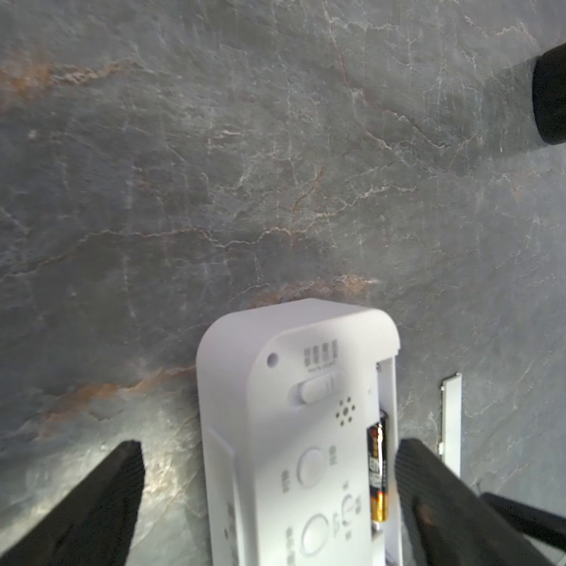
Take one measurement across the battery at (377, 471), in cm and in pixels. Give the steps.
Real span ≈ 3.8 cm
Edges: (377, 422), (377, 522)
Span in the image = 522 - 422 = 100 px
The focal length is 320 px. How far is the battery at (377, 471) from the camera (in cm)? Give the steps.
Distance = focal length * real span / span in the image = 320 * 3.8 / 100 = 12.2 cm
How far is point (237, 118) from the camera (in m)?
0.141
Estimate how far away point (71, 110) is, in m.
0.108
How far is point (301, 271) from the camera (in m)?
0.163
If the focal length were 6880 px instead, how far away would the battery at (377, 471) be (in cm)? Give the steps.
Distance = focal length * real span / span in the image = 6880 * 3.8 / 100 = 261.4 cm
